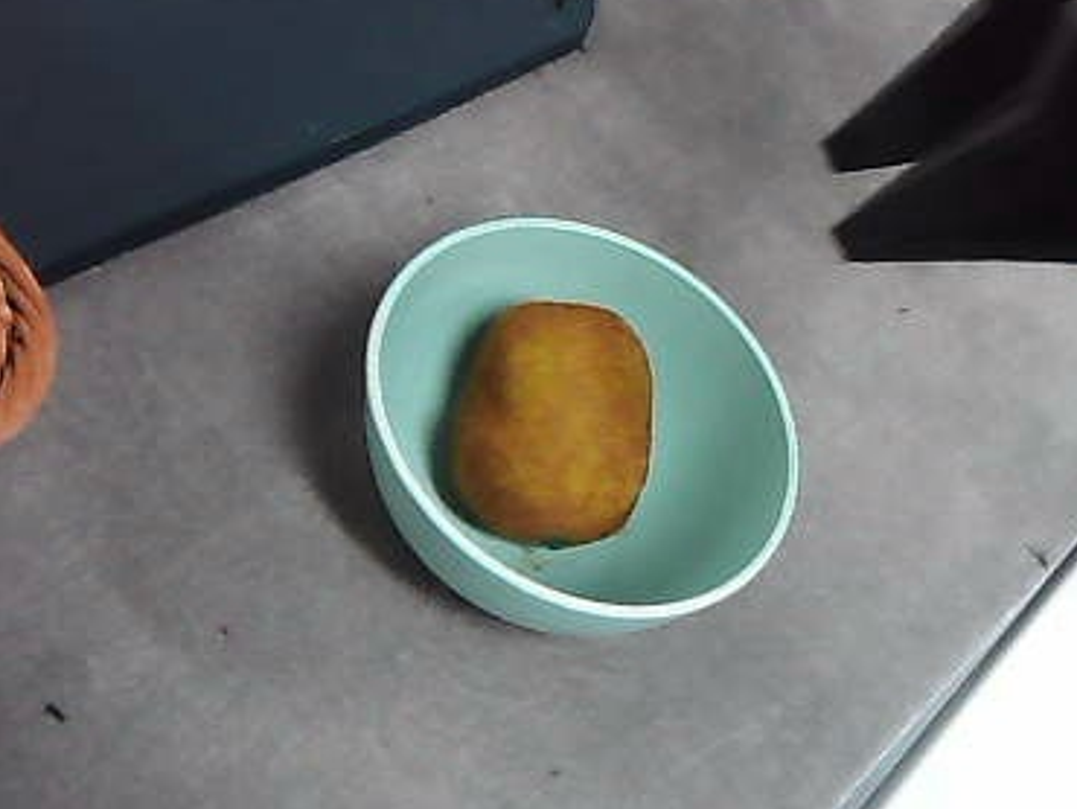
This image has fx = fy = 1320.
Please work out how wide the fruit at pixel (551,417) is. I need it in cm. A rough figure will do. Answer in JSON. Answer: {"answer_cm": 6}
